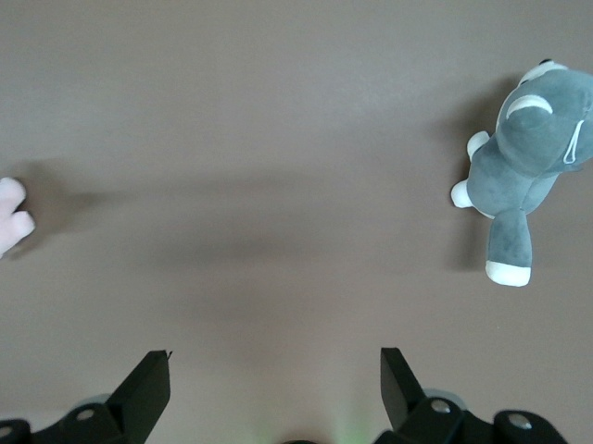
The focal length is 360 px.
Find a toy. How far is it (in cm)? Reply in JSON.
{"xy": [540, 141], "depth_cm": 38.0}
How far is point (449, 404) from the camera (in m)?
0.103
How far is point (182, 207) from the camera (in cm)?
56.6
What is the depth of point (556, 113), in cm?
36.6
